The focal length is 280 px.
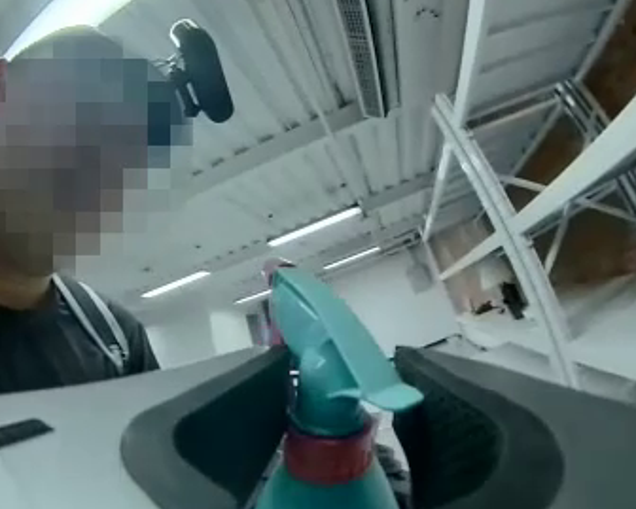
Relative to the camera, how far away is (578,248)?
1310mm

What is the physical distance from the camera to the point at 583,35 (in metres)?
0.551

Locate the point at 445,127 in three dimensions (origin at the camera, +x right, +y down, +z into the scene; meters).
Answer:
(0.506, -0.494, 0.989)

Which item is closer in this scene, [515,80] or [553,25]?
[553,25]

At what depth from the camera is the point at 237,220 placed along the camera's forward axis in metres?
3.717

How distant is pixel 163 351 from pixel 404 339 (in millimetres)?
4896

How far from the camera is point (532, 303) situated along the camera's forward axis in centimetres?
82.5

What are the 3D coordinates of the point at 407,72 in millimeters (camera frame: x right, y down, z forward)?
(562, -1139, 1518)

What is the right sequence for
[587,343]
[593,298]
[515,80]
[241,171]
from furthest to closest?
[241,171] > [593,298] > [515,80] > [587,343]

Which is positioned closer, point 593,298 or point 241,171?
point 593,298

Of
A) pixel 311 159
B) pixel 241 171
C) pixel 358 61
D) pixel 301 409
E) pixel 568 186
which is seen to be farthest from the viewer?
pixel 311 159

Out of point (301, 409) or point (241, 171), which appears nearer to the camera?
point (301, 409)

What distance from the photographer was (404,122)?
258.6cm

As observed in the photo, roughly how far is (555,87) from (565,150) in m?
0.372

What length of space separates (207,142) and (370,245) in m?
4.162

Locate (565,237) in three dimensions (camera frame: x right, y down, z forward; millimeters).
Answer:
(1518, -57, 1410)

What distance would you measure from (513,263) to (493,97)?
608 millimetres

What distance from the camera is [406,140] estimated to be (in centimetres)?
295.8

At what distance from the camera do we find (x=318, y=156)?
9.194 feet

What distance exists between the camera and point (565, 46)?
603 mm

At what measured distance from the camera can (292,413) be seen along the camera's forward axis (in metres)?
0.104

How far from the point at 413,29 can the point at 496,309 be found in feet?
6.532

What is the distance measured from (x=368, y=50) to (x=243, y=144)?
53.75 inches
